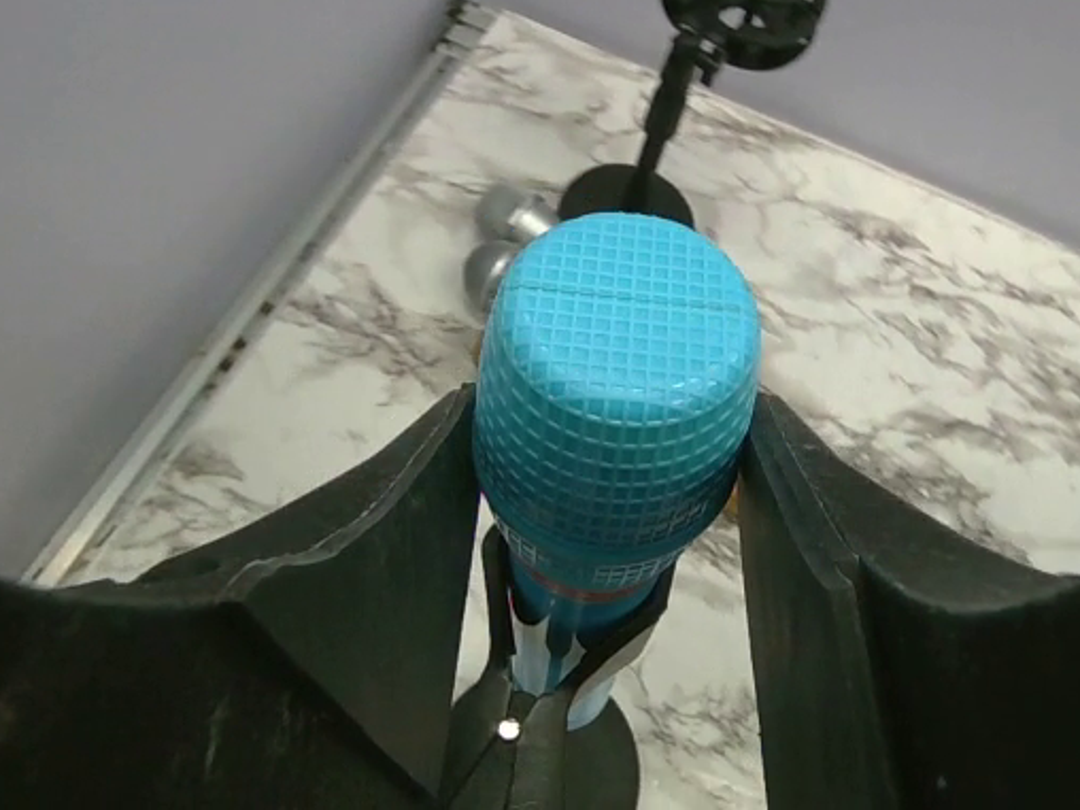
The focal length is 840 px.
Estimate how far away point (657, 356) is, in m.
0.11
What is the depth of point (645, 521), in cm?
11.9
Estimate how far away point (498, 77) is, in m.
0.71
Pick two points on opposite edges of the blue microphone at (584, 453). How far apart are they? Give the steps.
Actual span ≈ 3.9 cm
Edge pixels: (474, 428), (729, 487)
Span in pixels = √((729 − 474)² + (487 − 428)²) = 262 px
